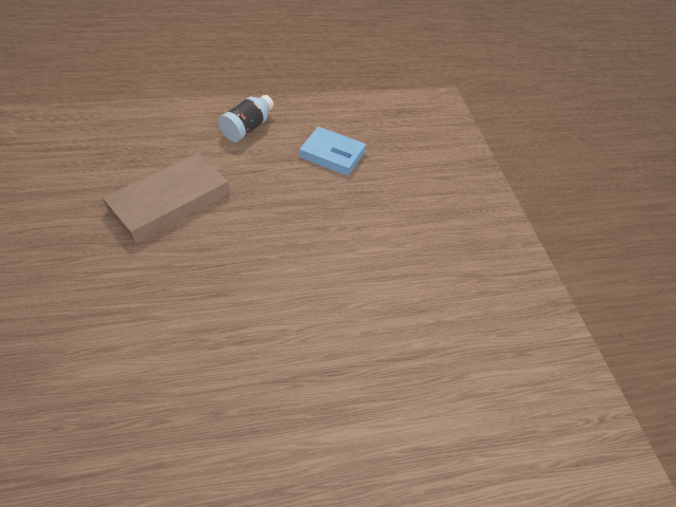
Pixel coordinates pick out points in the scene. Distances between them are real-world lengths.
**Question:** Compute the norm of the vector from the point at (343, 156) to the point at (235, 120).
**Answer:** ~21.2 cm

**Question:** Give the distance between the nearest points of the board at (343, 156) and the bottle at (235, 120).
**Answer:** ~9.7 cm

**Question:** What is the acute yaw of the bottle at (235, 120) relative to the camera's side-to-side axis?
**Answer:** ~55°

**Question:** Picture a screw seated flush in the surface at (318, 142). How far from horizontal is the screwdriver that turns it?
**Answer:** ~90°

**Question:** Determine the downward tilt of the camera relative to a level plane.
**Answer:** ~53°

